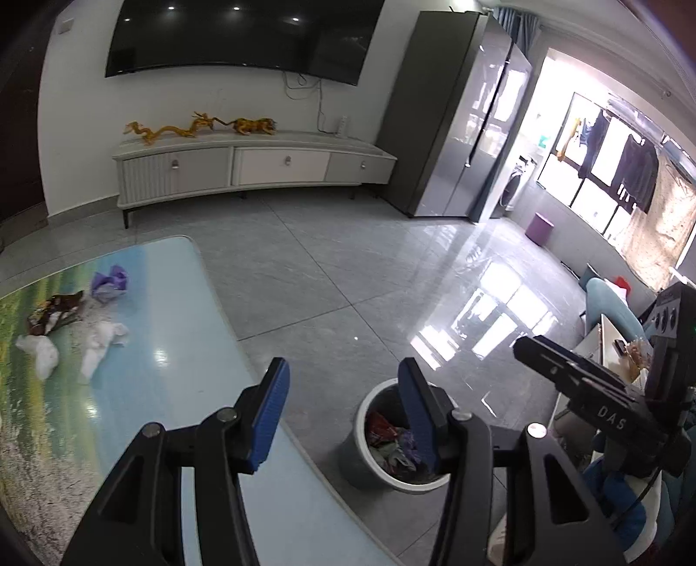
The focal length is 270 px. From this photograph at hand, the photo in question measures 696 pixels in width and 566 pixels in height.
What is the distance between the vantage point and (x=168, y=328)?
0.265m

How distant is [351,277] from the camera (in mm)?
1208

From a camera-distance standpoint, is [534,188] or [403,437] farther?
[534,188]

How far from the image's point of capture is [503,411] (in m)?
0.854

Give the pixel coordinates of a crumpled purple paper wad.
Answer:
(110,284)

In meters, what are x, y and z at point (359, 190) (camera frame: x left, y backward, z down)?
(-0.129, -2.090, -0.843)

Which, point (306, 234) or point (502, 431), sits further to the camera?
point (306, 234)

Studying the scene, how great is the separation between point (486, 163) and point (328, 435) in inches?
93.14

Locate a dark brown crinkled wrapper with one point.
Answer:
[55,311]

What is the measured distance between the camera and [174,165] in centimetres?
100.5

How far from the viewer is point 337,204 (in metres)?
1.778

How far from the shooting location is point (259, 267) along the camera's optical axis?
109.5cm

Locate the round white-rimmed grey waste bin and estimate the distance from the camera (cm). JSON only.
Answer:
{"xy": [370, 466], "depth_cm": 38.6}

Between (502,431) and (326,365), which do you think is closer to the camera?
(502,431)

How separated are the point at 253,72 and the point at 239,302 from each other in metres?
1.323

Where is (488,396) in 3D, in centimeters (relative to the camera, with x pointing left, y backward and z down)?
(-57.3, -89.6, 41.1)

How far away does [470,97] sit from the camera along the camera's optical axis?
1287 millimetres

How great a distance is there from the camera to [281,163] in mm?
1379

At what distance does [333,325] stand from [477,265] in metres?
1.262

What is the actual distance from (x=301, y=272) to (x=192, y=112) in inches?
44.08
